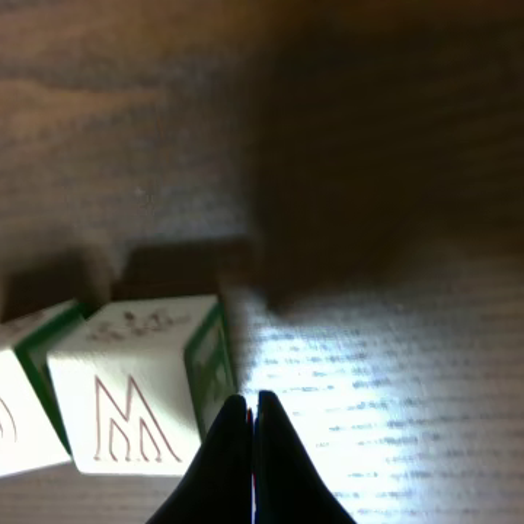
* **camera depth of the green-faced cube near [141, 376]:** 0.092 m.
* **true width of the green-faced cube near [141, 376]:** 0.040 m.
